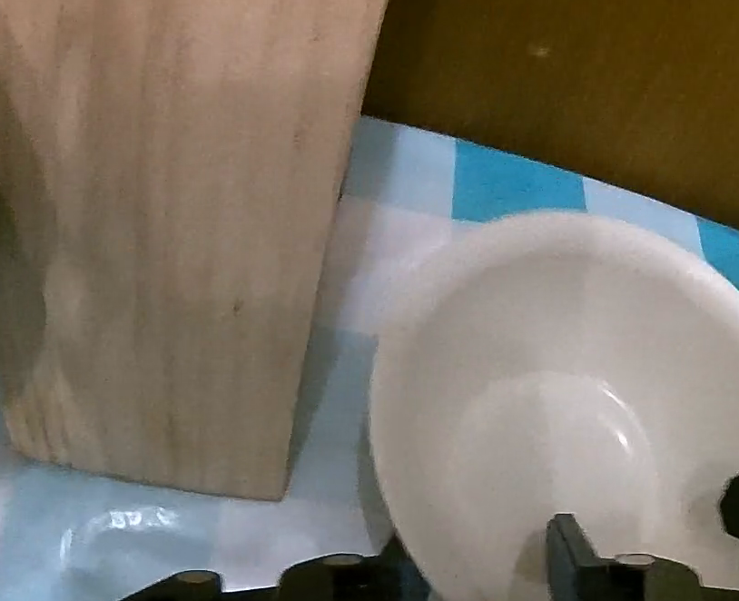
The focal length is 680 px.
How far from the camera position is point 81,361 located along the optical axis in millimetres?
140

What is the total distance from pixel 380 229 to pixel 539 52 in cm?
9.5

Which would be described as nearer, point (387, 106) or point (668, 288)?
point (668, 288)

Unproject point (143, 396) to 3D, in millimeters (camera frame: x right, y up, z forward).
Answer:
(-51, -20, 147)

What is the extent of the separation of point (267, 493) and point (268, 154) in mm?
91

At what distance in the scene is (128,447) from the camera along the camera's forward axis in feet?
0.517

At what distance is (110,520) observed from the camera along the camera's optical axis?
15.6 cm

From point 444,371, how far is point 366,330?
0.187ft

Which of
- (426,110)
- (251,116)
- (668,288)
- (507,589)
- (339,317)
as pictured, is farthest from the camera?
(426,110)

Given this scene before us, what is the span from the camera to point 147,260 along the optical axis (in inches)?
4.87

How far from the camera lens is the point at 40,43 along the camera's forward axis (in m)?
0.097

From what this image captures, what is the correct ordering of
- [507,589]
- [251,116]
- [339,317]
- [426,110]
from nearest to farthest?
[251,116]
[507,589]
[339,317]
[426,110]

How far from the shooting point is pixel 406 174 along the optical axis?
25.5cm

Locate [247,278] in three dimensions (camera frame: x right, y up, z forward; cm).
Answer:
(-2.3, 0.4, 12.7)

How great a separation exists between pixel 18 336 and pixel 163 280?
41 mm

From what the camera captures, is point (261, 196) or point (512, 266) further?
point (512, 266)

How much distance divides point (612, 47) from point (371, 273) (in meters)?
0.129

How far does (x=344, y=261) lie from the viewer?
0.729 feet

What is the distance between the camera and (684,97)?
250mm

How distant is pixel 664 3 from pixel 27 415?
0.805 ft

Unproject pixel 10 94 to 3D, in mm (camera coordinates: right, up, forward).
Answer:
(-63, 36, 103)

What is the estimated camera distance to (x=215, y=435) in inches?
6.07

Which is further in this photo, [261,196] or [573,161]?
[573,161]
